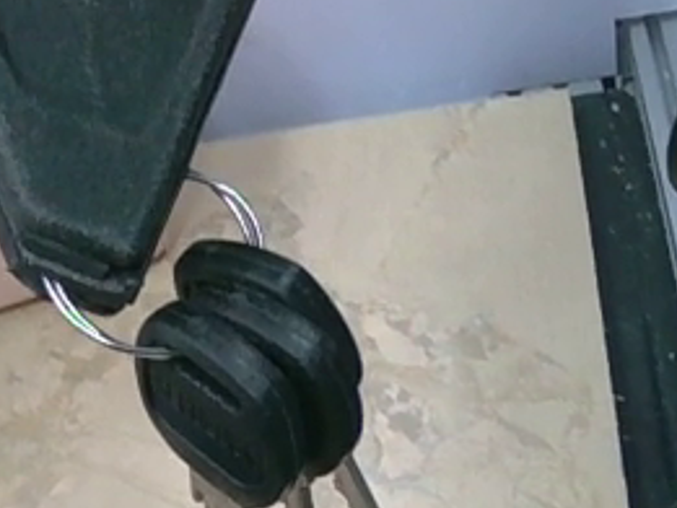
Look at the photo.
how far away is the point at column 367, row 348 from the camera in this shot
Give it in centimetres.
Answer: 59
how far away is the point at column 527, row 3 from the camera in this shot
Give it in centimetres.
Answer: 76
how far away is the point at column 40, row 234 from the camera in this shot
Give it in centimetres.
Answer: 11
how far away is the point at column 634, row 294 from the camera in this shot
Give it in centimetres.
Answer: 58
how far away is the point at column 115, row 371 from the camera in this shot
Give it in centimetres.
Answer: 61
how far away is the point at column 359, row 159 from the camera in this shot
Give it in centimetres.
Answer: 73
Report the depth value at the point at column 118, row 234. Give it in centimetres.
Answer: 11
For the log: distance between the point at column 118, row 234 and the point at column 527, row 3? Give it in centimetres.
Answer: 68
